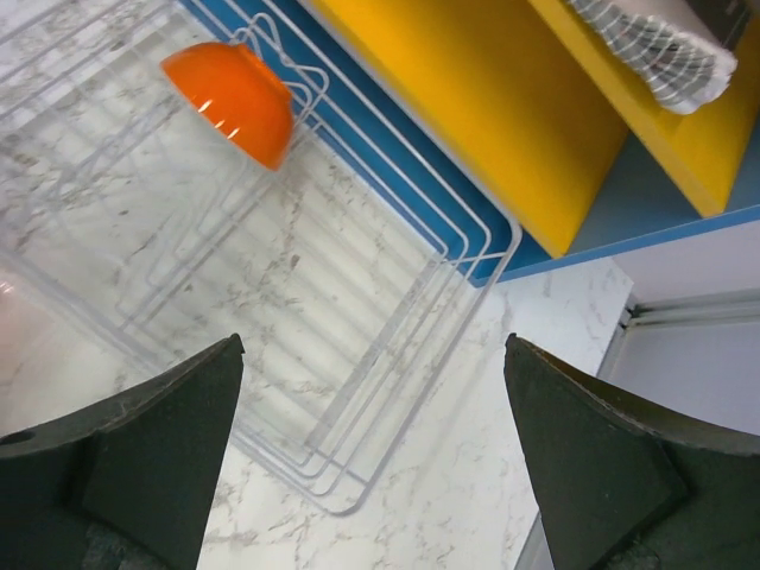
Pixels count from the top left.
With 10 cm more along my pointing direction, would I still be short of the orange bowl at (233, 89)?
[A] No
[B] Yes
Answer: B
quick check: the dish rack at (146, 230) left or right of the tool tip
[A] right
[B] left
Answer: B
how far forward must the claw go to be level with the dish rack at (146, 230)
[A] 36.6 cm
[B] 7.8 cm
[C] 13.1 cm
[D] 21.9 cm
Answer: D
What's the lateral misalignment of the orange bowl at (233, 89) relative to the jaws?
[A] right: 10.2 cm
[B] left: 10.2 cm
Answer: B
